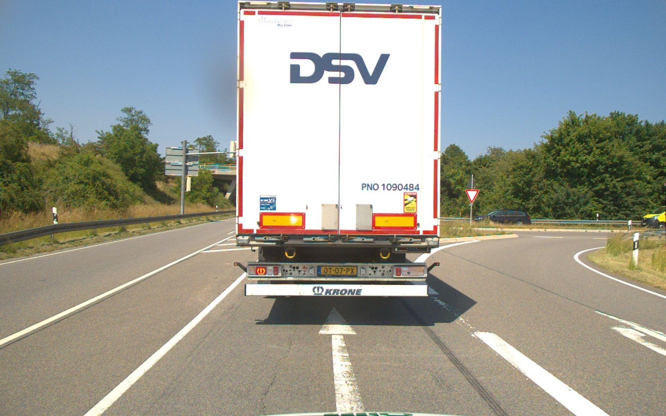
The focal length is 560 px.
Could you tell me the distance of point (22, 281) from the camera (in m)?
11.0

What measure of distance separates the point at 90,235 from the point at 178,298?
15.8m

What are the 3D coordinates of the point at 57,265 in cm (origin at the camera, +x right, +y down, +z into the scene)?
(-708, 145, 1412)

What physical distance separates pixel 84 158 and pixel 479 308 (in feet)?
107

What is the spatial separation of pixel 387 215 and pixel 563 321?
116 inches

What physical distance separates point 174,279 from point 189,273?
2.95ft

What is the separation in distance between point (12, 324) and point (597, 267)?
1455cm

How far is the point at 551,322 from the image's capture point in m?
7.63

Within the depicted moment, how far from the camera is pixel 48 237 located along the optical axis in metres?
19.2

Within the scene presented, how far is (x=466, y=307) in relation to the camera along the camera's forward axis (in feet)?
28.5

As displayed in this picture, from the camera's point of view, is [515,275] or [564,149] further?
[564,149]

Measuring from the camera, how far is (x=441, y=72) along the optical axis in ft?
23.2

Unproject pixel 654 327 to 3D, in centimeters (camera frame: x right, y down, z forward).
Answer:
(416, 154, 737)

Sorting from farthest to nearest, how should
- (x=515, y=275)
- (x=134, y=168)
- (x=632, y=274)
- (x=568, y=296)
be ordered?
1. (x=134, y=168)
2. (x=632, y=274)
3. (x=515, y=275)
4. (x=568, y=296)

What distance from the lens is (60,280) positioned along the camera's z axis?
1106 centimetres

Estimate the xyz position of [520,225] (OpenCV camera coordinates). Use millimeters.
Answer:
(12557, 1393, 38592)

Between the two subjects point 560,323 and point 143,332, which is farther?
point 560,323

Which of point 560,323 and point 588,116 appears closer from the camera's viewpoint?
point 560,323

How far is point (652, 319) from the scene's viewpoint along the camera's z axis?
801 centimetres

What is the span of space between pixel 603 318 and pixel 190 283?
24.1ft

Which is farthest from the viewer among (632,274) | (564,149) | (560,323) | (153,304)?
(564,149)

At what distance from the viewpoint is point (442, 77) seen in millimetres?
7158

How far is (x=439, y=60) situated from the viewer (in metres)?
7.01
